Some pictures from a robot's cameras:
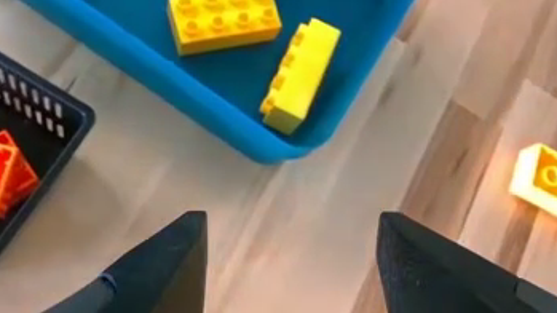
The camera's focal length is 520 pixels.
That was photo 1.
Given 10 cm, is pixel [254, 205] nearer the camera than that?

No.

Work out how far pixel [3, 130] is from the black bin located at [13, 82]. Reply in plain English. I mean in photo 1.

About 4.2 cm, straight-line.

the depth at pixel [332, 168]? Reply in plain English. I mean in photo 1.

Somewhere near 32.7 cm.

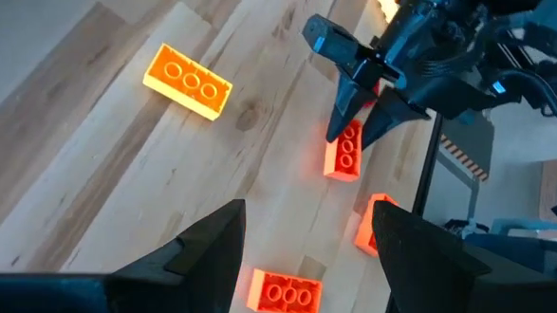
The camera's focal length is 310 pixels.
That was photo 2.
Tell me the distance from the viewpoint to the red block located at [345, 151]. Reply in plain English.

Maybe 32.3 cm.

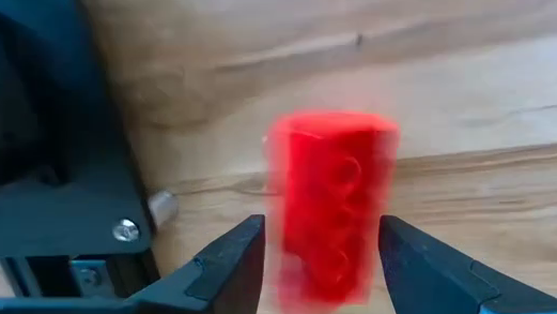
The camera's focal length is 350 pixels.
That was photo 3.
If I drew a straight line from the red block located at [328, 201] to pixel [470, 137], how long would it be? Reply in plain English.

The distance is about 5.4 cm.

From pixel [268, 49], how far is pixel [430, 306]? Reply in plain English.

Estimated: 9.8 cm.

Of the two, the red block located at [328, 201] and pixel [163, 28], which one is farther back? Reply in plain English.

Probably pixel [163, 28].

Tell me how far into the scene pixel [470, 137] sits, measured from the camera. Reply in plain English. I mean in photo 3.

About 11.6 cm from the camera.

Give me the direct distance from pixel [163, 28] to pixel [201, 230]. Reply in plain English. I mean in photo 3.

Roughly 8.8 cm.

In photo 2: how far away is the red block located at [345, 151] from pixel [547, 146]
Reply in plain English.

Straight line: 288.5 cm.

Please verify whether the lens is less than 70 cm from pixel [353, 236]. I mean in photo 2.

Yes.

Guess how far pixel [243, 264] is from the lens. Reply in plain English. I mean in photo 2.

Its depth is about 27.4 cm.

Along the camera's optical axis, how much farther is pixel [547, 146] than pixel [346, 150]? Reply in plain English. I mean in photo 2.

201.9 cm, approximately.

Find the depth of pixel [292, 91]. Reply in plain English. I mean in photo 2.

Its depth is about 32.8 cm.

